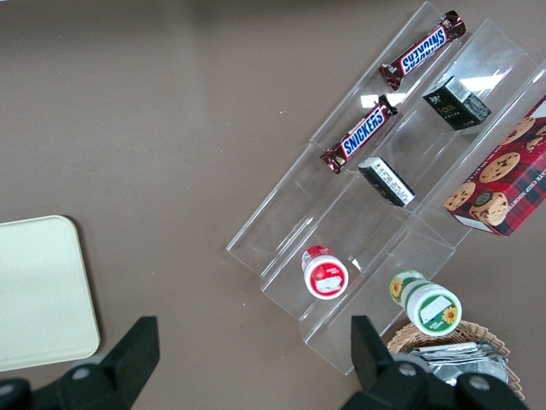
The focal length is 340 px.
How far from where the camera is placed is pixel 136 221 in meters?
0.588

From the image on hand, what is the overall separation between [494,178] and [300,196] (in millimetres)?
291

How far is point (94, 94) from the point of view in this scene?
56.7 centimetres

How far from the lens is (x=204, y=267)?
0.600 metres

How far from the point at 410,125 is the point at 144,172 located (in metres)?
0.461

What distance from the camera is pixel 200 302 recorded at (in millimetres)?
605

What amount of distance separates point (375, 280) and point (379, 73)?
33.8 centimetres

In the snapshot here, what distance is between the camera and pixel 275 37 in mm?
572

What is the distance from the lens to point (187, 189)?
587 millimetres

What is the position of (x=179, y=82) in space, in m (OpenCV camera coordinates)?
(-0.166, -0.202, 0.572)

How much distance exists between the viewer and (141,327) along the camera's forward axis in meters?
0.127

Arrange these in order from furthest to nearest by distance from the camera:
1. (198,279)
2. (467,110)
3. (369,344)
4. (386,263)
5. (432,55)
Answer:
1. (198,279)
2. (432,55)
3. (386,263)
4. (467,110)
5. (369,344)

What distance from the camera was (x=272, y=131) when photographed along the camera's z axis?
58.6 centimetres

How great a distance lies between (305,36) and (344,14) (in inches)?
2.92

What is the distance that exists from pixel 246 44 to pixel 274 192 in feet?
0.828

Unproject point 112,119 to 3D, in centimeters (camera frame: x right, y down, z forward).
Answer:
(-27.9, -14.0, 57.2)

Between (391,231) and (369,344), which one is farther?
(391,231)

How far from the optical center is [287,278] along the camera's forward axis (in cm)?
58.1

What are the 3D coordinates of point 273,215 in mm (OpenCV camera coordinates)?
(-8, 23, 595)

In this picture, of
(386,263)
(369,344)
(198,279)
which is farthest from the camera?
(198,279)

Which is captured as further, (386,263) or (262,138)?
(262,138)

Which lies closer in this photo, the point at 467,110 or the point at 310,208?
the point at 467,110

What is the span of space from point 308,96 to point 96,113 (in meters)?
0.358
